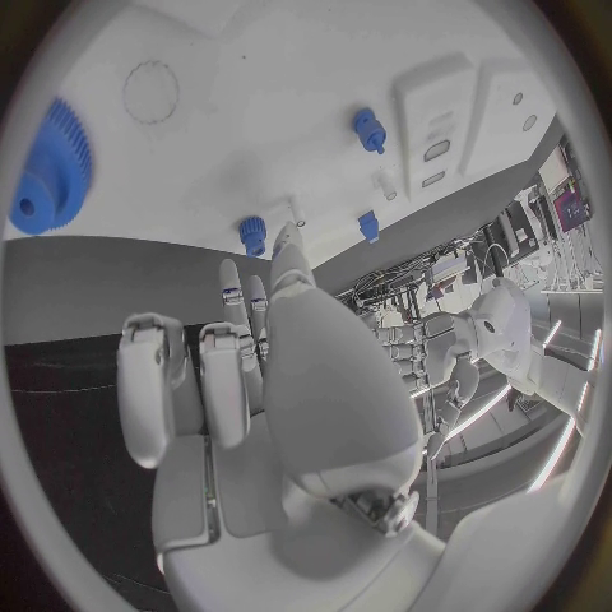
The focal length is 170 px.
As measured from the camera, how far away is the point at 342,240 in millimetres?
210

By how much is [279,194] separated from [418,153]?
104 mm

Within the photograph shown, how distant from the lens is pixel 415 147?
0.263 feet

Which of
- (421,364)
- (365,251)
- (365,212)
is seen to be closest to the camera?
(365,212)

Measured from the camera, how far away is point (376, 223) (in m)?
0.159

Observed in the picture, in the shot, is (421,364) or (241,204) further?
(421,364)

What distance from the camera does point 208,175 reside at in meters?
0.075

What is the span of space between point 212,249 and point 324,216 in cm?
10.5

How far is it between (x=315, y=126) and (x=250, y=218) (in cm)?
7.1

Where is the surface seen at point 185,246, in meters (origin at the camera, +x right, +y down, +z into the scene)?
(-0.094, -0.039, 0.119)

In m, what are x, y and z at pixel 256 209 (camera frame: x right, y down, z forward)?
(-0.032, -0.057, 0.115)

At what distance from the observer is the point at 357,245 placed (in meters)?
0.249

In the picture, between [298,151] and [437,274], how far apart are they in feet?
2.986

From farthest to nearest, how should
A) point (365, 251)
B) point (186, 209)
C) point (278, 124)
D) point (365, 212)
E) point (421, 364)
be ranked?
point (365, 251), point (421, 364), point (365, 212), point (186, 209), point (278, 124)

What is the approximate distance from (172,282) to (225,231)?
9.6 cm

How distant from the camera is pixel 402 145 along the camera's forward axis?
87 mm

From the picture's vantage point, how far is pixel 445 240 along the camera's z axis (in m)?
0.386

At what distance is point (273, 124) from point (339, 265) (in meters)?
0.269

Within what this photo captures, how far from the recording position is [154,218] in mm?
80

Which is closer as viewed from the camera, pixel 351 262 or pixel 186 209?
pixel 186 209

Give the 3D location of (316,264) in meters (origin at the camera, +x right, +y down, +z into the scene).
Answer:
(0.025, -0.053, 0.266)

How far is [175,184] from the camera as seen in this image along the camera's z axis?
69mm
